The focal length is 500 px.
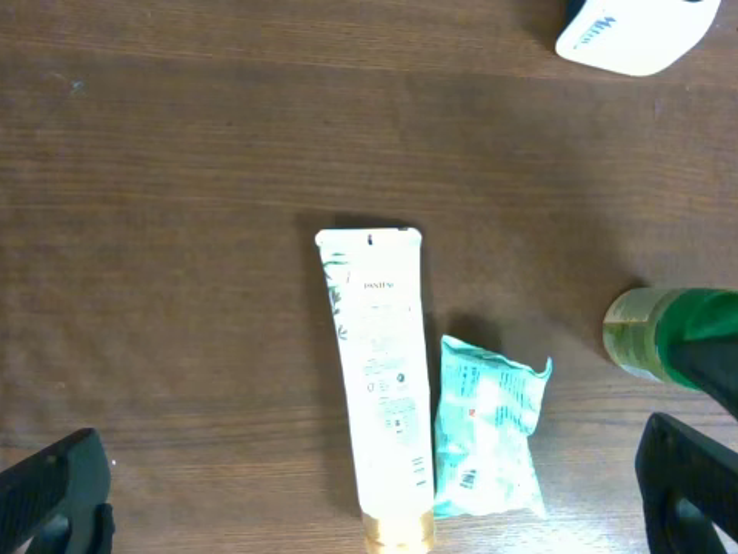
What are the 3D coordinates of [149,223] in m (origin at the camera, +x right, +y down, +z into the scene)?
(-0.150, -0.036, 0.338)

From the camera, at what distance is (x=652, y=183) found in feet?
1.300

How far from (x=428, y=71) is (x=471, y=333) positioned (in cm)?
19.7

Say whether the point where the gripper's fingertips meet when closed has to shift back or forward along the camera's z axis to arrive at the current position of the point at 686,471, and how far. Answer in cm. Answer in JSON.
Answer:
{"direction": "back", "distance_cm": 1.8}

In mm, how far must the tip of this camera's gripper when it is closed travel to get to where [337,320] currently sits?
233

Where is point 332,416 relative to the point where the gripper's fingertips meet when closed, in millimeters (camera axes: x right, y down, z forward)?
(-23, 65, 258)

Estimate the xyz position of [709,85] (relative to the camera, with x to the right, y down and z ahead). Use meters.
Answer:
(0.277, -0.156, 0.406)

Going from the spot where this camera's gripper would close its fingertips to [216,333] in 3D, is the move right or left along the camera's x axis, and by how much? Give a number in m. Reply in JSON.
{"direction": "left", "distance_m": 0.103}

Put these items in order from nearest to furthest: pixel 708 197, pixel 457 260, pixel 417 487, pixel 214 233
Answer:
pixel 417 487
pixel 214 233
pixel 457 260
pixel 708 197

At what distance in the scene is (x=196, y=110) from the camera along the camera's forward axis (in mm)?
345

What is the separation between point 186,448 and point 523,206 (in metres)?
0.298

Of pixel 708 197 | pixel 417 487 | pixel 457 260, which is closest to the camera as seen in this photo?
pixel 417 487

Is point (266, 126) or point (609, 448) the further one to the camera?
point (609, 448)

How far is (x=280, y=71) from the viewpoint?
1.163 feet

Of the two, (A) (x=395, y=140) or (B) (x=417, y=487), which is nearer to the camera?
(B) (x=417, y=487)

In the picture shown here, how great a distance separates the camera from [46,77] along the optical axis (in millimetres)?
331

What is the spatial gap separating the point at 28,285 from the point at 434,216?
0.925 ft

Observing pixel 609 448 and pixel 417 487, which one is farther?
pixel 609 448

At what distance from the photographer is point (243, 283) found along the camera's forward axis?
347 mm

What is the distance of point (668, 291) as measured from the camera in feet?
1.119

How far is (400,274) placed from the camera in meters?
0.341

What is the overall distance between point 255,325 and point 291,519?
138mm

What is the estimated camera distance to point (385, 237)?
1.146 feet

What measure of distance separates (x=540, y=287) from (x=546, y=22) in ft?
0.672

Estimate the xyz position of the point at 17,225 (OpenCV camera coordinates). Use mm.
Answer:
(-233, -34, 325)

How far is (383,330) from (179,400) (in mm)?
148

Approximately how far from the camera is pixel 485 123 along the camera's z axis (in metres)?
0.376
